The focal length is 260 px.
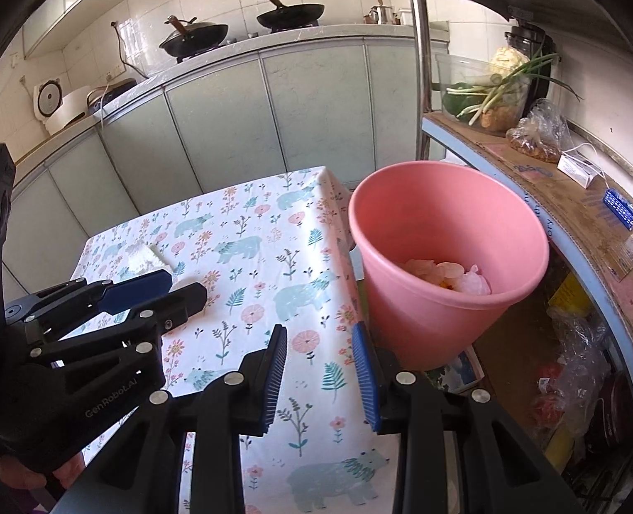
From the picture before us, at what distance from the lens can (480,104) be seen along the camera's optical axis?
35.3 centimetres

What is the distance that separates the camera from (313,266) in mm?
255

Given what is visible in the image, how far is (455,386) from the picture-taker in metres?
0.313

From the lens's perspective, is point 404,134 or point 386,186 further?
point 404,134

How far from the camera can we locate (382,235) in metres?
0.346

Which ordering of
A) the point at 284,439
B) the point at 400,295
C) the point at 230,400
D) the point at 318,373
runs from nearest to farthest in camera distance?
the point at 230,400
the point at 284,439
the point at 318,373
the point at 400,295

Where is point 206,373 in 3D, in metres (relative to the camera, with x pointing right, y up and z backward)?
(-0.096, -0.101, -0.191)

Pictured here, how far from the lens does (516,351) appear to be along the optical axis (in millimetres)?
432

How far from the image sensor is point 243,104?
82.6 centimetres

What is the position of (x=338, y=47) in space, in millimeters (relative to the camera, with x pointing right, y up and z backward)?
(79, 778, -709)

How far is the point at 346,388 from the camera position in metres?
0.161

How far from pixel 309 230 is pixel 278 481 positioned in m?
0.250

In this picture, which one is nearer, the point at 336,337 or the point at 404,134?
the point at 336,337

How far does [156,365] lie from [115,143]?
1214 millimetres

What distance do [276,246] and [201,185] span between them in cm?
92.8

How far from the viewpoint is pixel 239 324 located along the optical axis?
8.80 inches

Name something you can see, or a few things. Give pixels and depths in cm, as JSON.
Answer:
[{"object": "foam block", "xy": [145, 254], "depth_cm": 30.6}]

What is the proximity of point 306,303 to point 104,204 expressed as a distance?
1079 millimetres
